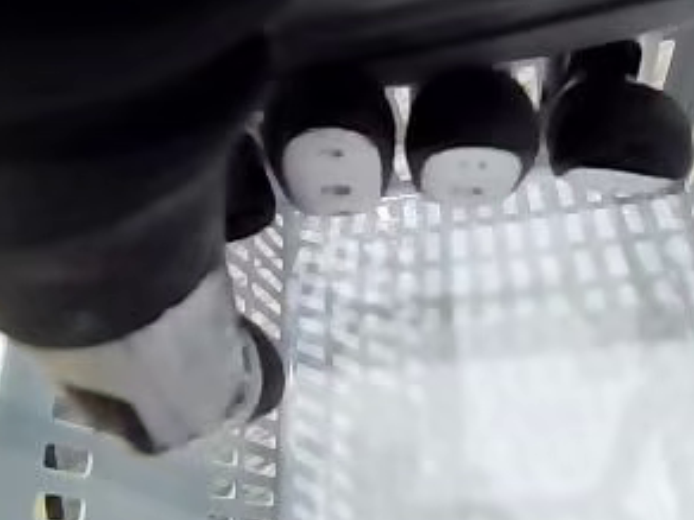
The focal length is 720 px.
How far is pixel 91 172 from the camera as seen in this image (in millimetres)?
60

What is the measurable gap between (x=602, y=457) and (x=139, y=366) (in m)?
0.296

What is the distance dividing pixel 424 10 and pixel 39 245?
1.74 inches

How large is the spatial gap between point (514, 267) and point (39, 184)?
336 mm

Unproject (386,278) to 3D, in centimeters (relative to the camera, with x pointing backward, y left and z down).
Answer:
(-38.6, -2.1, 1.0)

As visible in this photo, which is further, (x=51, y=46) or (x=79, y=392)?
(x=79, y=392)

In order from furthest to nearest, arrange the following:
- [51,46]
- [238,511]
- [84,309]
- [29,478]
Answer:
1. [238,511]
2. [29,478]
3. [84,309]
4. [51,46]

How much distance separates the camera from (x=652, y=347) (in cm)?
34.2

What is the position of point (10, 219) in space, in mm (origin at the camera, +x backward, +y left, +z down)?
(-61, 29, -4)

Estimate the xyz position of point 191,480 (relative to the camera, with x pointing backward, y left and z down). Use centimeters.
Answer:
(-27.6, 5.9, 8.4)

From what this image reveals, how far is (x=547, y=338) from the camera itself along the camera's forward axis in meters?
0.358

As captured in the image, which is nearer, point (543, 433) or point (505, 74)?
point (505, 74)

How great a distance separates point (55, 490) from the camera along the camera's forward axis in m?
0.208

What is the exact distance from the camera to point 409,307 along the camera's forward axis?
1.240 feet

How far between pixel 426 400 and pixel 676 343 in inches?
4.67

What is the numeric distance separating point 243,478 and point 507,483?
12.0 centimetres

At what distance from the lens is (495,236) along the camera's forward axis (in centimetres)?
38.5

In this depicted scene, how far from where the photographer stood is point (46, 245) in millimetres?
63

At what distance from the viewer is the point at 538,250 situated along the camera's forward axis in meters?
0.375

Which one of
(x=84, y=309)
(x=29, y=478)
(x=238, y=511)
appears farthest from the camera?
(x=238, y=511)

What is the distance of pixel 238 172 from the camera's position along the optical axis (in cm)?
10.4

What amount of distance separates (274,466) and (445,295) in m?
0.122
